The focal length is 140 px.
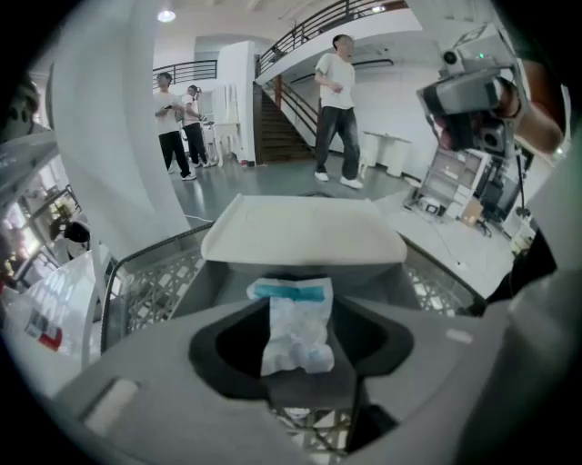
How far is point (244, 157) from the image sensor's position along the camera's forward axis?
2.09 meters

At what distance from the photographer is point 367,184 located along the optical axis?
68.54 inches

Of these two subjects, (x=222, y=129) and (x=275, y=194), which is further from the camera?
(x=222, y=129)

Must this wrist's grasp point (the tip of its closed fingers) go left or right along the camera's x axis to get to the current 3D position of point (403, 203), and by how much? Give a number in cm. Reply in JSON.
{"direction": "right", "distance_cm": 180.6}

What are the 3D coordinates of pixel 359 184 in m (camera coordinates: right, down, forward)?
(0.785, -0.585, 1.585)

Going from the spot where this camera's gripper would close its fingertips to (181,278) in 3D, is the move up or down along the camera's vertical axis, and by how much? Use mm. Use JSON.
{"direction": "down", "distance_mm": 28}

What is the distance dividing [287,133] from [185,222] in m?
3.24

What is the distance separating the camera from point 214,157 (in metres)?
2.75

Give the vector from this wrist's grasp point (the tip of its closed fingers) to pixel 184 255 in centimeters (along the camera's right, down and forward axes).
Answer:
(-23.2, -0.5, 11.5)

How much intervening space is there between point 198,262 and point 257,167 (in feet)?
7.16

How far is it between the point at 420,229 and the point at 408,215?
0.33 metres

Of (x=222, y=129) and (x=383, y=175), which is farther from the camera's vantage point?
(x=383, y=175)

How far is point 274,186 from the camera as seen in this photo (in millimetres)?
1442

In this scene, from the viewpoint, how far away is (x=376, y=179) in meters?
1.99

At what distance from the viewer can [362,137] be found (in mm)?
2885

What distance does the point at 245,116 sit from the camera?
5.409 feet

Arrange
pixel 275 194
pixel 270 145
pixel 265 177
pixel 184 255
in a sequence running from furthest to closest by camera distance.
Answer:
pixel 270 145, pixel 265 177, pixel 275 194, pixel 184 255

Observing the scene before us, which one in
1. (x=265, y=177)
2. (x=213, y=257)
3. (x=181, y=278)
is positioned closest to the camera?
(x=213, y=257)

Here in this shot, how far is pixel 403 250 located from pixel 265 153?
270.1 cm

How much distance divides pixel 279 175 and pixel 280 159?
89.5cm

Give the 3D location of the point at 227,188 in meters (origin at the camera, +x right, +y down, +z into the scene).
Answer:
(-0.761, -0.473, 1.378)

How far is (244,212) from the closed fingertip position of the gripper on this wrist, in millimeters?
151

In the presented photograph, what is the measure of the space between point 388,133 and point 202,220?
12.281ft

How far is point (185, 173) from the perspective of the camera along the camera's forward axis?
1626 mm

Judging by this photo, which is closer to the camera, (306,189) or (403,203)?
(306,189)

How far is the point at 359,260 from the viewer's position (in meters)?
0.14

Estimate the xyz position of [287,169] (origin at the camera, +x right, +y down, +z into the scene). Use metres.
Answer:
(-0.142, -0.960, 2.006)
